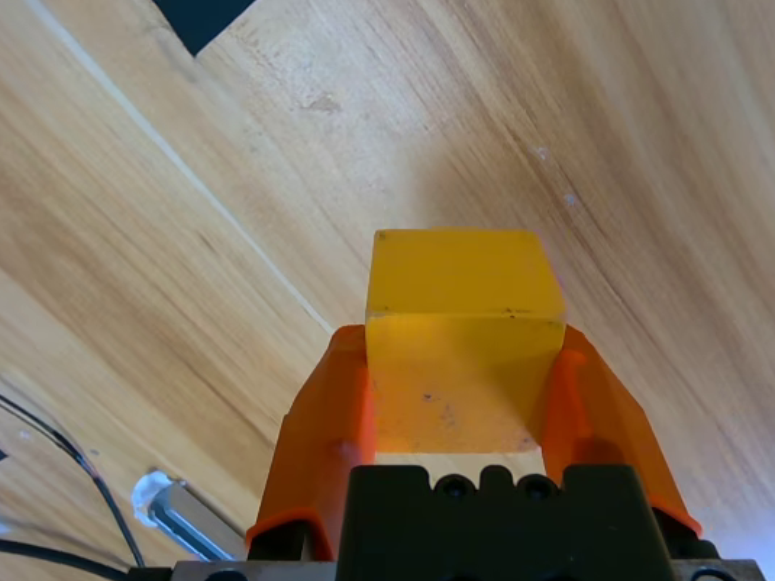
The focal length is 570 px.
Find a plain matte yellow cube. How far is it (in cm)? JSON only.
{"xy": [465, 302], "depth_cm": 11.9}
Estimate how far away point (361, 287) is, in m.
0.210
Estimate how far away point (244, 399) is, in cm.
23.9
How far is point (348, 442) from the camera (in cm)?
10.3
